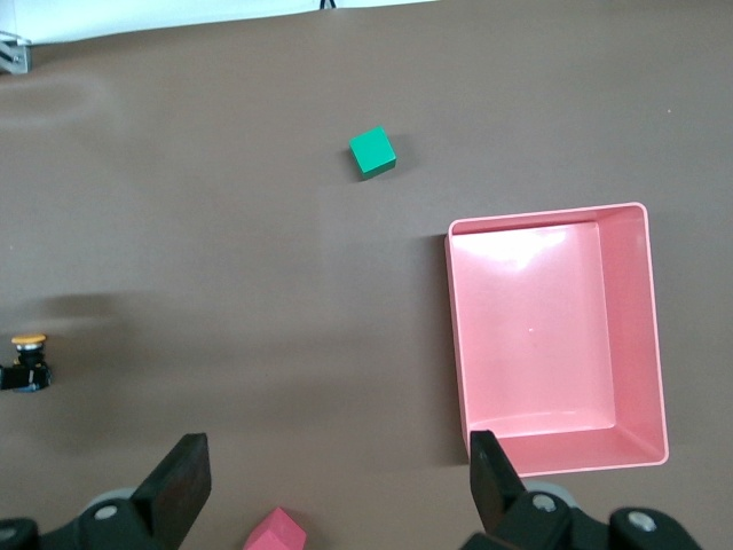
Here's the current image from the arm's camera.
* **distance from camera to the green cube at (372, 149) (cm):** 59.5
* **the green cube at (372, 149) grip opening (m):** 0.050
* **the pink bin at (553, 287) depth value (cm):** 63.6
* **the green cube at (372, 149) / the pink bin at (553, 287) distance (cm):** 32.3
